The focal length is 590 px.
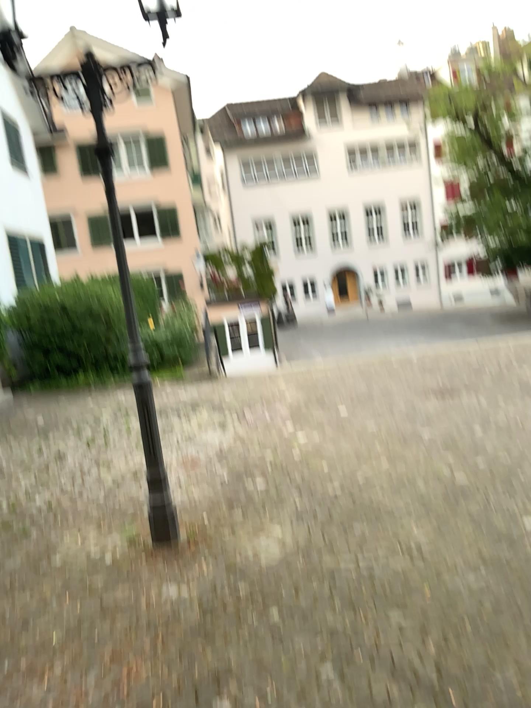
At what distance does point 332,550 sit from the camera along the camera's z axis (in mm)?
3621

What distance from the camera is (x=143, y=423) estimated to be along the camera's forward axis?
12.6 ft

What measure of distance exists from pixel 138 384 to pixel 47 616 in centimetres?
138

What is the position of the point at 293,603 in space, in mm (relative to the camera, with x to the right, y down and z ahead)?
(135, 1273, 3006)

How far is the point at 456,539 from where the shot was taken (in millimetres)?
3594

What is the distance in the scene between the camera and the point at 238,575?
3.40 metres

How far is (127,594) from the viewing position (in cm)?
332

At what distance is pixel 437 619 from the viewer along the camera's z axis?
2.72 m

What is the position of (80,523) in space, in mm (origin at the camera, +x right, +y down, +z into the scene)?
(-1456, 1334, 4629)

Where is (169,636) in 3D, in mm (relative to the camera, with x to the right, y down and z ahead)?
(-466, 1352, 2820)

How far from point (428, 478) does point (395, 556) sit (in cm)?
144

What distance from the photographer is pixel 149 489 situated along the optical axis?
3920 mm

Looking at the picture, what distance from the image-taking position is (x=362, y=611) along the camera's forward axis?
286 cm

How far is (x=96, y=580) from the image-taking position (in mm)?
3557
